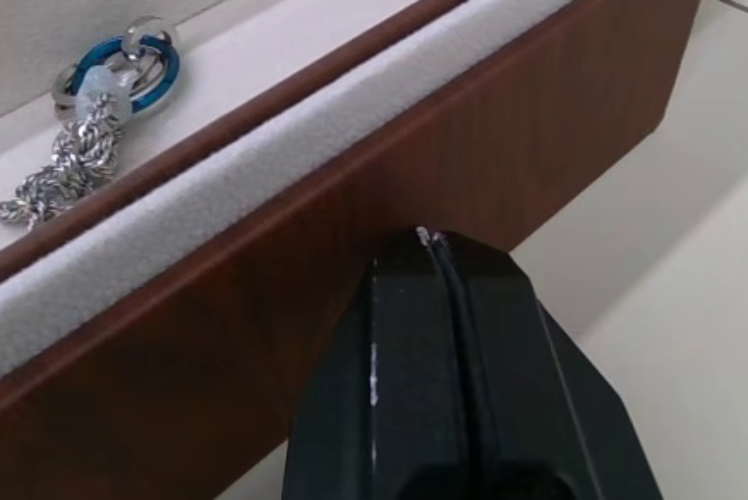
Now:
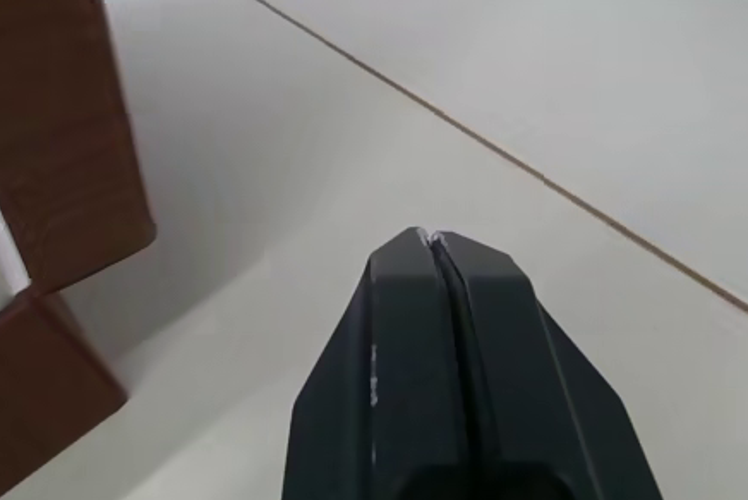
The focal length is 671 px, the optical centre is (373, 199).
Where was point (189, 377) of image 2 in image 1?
[710, 87]
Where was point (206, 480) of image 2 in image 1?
out of view
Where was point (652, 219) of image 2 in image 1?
out of view
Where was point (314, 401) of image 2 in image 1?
on the gripper
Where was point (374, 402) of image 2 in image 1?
on the gripper
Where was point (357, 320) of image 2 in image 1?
on the gripper
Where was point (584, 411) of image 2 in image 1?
on the gripper
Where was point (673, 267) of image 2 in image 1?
out of view
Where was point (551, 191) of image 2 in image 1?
out of view
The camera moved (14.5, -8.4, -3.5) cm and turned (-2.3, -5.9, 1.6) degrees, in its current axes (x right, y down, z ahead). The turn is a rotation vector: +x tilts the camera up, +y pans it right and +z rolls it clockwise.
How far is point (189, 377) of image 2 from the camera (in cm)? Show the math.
Same point in image 1: (710, 87)
Lens distortion: small
With the camera's turn undone = (710, 87) rotated by (2.3, 5.9, -1.6) degrees = (801, 40)
Disparity in x = 801 − 189 = 612 px
Pixels from centre = 801 − 373 = 428 px
Depth = (focal length × move right − pixels from centre × move ahead) / disparity = (671 × 14.5 − 428 × (-3.5)) / 612 = (9729.5 − (-1498)) / 612 = 11227.5 / 612 = 18.3 cm
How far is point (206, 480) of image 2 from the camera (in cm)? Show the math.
Same point in image 1: out of view, so can't triangulate
Estimated depth ≈ 16.4 cm
